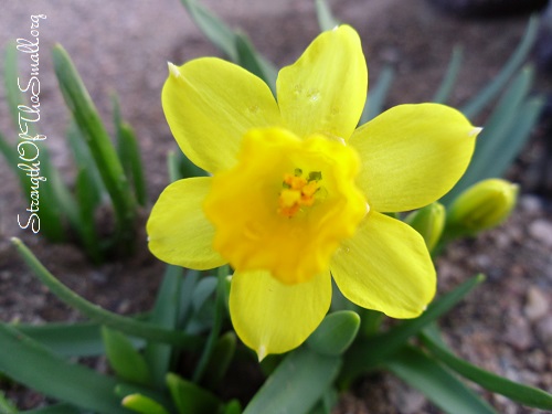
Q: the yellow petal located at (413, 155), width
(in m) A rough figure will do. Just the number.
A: 0.02
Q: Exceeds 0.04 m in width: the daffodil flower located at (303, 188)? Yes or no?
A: Yes.
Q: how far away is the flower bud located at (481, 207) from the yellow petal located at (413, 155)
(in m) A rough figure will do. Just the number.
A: 0.06
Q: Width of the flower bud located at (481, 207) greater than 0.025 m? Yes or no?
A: No.
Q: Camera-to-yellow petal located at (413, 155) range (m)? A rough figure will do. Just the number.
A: 0.18
